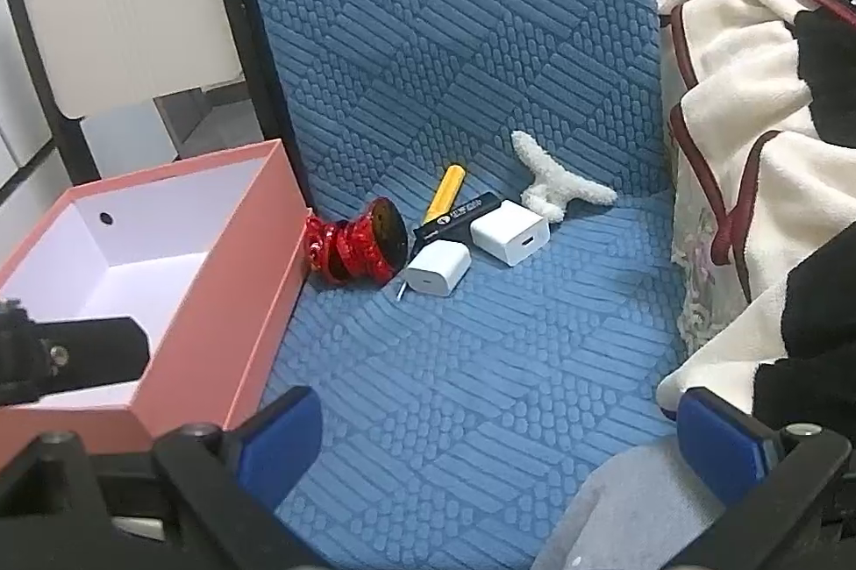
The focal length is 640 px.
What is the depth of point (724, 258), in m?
0.337
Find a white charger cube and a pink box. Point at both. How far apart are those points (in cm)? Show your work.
White charger cube: at (512, 231), depth ≈ 51.8 cm
Pink box: at (175, 223), depth ≈ 61.2 cm
Gap across the image ≈ 35.3 cm
Depth gap = 61.2 - 51.8 = 9.4 cm
Straight-line distance = sqrt(gap across the image^2 + depth gap^2) = sqrt(35.3^2 + 9.4^2) = 36.5 cm
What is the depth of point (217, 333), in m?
0.417
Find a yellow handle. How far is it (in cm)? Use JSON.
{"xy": [453, 174], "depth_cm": 58.1}
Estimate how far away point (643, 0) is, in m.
0.473
